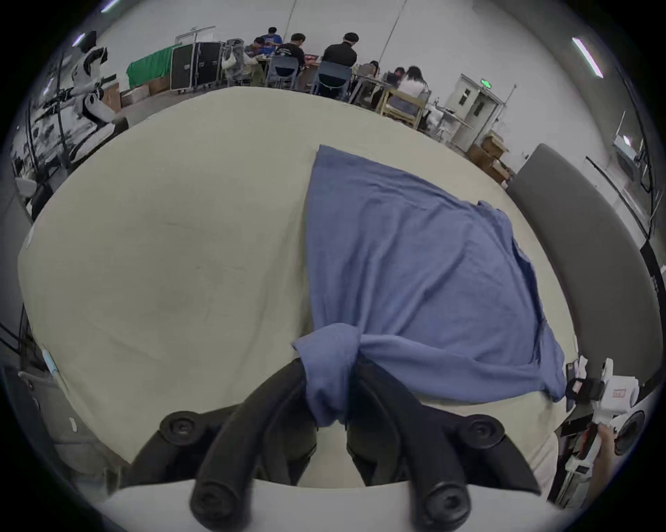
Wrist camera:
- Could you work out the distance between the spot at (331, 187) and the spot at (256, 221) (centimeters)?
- 14.2 cm
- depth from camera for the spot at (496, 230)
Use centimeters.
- 41.1 cm
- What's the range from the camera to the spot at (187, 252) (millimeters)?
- 188 mm
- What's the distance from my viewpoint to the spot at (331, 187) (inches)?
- 12.3 in
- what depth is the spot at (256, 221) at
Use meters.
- 0.237 m
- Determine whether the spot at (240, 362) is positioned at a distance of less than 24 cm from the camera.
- yes
